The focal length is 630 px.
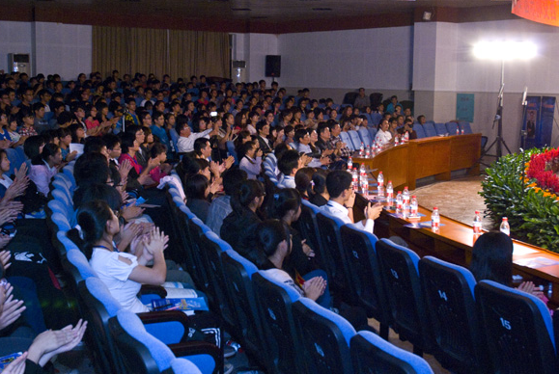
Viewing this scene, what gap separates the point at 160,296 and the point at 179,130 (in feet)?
20.1

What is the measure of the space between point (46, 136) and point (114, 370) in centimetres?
443

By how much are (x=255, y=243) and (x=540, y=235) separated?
3285mm

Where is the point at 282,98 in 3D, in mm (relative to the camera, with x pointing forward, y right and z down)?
(16519, 76, -2343)

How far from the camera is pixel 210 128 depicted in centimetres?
978

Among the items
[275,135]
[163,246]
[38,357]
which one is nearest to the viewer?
[38,357]

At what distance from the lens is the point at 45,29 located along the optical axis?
667 inches

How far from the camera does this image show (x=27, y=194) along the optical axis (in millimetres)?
5552

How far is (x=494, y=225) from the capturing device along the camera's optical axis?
7.78m

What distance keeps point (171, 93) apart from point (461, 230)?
1036 centimetres

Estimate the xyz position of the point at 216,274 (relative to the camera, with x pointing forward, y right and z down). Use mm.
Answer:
(3679, -368, 511)

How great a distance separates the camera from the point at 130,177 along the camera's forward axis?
20.9ft

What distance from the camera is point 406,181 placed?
11215 mm

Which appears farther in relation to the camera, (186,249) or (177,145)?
(177,145)

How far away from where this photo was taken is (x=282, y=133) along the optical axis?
9567 mm

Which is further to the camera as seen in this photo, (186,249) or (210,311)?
(186,249)

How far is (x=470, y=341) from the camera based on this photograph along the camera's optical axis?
3077 millimetres

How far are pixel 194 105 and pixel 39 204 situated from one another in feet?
25.6

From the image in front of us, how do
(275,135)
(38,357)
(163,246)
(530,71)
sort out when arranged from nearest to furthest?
1. (38,357)
2. (163,246)
3. (275,135)
4. (530,71)

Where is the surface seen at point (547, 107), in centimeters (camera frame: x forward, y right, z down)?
(1372, 591, -176)

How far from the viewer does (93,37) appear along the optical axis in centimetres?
1785

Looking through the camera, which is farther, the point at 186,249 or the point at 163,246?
the point at 186,249

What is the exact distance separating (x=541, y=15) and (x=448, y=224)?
5.09 m
